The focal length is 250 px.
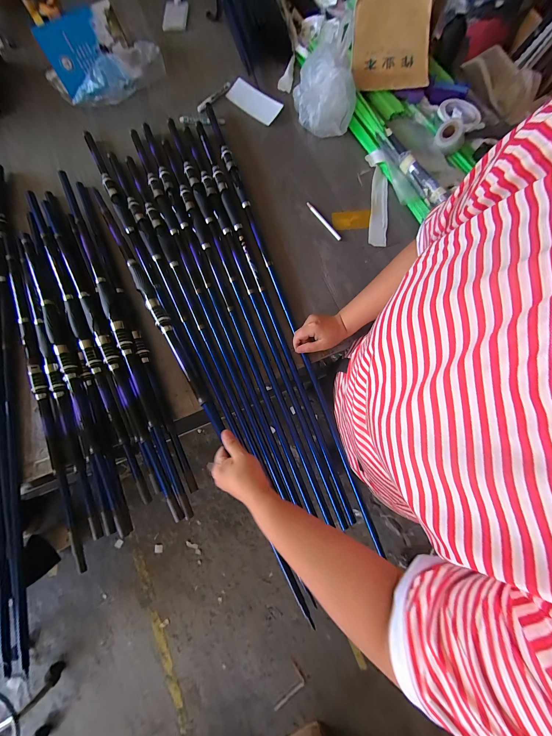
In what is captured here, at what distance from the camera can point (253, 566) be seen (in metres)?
1.145

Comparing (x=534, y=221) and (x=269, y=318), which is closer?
(x=534, y=221)

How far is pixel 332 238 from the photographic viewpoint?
600 millimetres

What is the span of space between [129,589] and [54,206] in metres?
1.502

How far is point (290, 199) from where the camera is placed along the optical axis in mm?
630

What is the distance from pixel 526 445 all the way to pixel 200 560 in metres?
1.397

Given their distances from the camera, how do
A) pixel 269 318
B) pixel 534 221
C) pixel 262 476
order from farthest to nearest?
pixel 269 318, pixel 262 476, pixel 534 221

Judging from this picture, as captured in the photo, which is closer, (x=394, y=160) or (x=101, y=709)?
(x=394, y=160)

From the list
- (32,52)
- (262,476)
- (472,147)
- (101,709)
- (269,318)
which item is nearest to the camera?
(262,476)

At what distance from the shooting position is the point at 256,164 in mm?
641

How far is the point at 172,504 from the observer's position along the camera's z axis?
0.459 m

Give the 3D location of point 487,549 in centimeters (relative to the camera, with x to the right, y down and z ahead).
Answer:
(13.8, 11.9, 16.6)

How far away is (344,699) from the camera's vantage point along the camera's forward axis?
1.041 m

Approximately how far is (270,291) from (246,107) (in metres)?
0.596

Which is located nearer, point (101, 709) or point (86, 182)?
point (86, 182)

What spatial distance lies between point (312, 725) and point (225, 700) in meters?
0.355

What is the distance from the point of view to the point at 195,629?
108.8 centimetres

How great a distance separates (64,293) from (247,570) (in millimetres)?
1269

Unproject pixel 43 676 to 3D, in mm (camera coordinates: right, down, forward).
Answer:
(-947, 1255, 1029)

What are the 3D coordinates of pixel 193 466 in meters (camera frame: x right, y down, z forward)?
(-0.406, 0.484, 1.244)

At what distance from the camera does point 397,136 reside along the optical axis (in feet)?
1.991

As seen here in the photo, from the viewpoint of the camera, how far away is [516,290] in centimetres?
17.6

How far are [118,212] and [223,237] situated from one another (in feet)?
0.868
